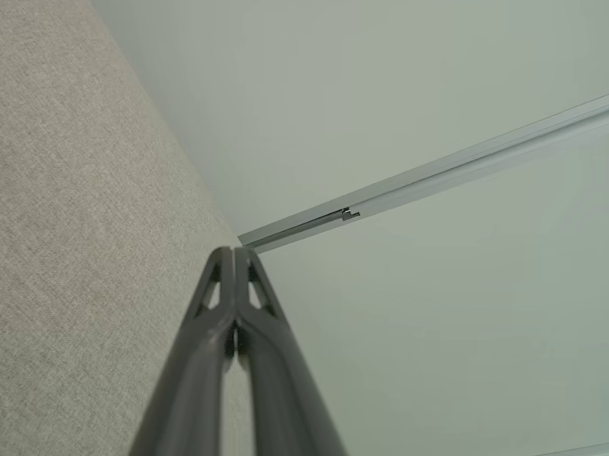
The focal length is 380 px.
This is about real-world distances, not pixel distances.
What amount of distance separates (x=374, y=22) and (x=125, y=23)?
15.05 inches

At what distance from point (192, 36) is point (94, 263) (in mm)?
500

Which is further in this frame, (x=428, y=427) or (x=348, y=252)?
(x=428, y=427)

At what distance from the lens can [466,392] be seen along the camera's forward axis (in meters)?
1.058

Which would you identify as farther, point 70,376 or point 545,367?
point 545,367

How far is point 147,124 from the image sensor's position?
1.112ft

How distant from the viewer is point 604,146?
0.718 meters

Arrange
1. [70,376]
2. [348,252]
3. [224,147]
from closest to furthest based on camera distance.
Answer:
[70,376], [224,147], [348,252]

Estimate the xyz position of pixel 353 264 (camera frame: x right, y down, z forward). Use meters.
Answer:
(0.103, 0.078, 0.844)

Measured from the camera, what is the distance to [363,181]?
73.8 cm

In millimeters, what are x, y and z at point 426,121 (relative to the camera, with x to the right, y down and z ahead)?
(202, -181, 680)

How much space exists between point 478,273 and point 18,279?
2.834 ft

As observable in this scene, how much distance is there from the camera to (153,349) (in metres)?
0.220

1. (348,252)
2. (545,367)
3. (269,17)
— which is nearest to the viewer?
(269,17)

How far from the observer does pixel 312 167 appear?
0.715 meters

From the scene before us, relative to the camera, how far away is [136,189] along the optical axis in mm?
267

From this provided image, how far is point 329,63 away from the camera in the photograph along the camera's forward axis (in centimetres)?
61.6

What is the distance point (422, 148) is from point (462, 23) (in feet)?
0.650

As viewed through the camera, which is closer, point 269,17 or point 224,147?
point 269,17

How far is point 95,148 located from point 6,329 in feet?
0.456

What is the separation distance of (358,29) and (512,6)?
21.8cm

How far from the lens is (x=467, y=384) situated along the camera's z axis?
1.039m

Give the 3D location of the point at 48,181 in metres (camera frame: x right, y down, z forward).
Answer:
(-0.138, -0.025, 0.186)
